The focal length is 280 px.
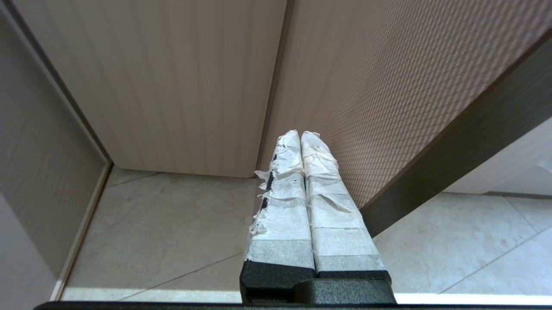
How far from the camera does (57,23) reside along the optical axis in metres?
0.440

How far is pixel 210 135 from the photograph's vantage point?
711mm

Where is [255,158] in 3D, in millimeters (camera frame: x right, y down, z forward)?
(-62, -1, 808)

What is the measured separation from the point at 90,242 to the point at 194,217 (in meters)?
0.283

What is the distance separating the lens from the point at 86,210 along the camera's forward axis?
777 millimetres

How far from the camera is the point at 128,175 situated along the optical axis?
894mm

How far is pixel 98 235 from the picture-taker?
77.7 centimetres

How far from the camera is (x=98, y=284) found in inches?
28.11

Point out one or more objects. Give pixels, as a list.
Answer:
- ribbed door (387, 107)

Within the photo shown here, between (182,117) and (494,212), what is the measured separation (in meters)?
1.149

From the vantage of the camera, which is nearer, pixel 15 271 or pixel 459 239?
pixel 15 271

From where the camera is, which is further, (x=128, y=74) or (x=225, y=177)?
(x=225, y=177)

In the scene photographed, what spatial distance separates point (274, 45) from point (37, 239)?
64.2 cm

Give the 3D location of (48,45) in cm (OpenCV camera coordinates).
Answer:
(-39.4, -19.5, 47.5)

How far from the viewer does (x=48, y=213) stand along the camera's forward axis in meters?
0.619

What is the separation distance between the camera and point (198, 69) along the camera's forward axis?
0.526 meters

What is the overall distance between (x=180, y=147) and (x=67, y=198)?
30.0 cm

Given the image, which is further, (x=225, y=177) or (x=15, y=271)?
(x=225, y=177)
